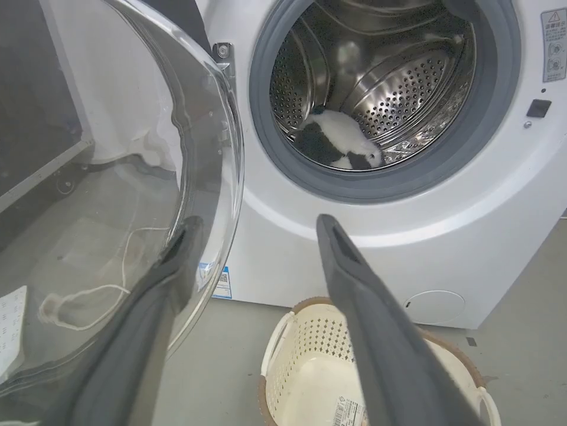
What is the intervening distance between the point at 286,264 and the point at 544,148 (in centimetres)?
42.9

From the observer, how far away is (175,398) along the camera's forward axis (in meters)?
0.519

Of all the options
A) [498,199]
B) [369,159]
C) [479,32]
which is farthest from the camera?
[369,159]

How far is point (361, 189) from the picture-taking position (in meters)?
0.479

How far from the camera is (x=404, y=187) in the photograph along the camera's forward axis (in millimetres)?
463

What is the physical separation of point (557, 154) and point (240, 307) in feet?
2.041

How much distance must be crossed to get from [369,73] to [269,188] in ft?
1.426

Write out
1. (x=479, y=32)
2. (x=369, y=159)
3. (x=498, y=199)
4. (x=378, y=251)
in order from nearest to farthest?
(x=479, y=32)
(x=498, y=199)
(x=378, y=251)
(x=369, y=159)

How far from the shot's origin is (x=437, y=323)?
0.625 m

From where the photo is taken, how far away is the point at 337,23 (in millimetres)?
631

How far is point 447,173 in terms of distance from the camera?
0.438 m

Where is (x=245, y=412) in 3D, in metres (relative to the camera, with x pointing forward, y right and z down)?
(0.508, -0.068, 0.352)

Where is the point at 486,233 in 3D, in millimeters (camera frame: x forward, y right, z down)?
(471, 320, 32)

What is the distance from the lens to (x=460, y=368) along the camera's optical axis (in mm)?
439

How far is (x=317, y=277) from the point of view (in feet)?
1.901

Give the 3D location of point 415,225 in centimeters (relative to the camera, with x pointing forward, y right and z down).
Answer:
(49.7, 21.9, 2.1)

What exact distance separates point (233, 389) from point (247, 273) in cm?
21.4

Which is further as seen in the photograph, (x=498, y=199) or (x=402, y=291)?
(x=402, y=291)

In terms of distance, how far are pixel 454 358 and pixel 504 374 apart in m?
0.238

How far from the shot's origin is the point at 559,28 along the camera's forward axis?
12.53 inches

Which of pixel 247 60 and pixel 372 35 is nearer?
pixel 247 60

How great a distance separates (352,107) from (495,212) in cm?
42.2

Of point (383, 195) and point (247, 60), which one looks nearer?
point (247, 60)
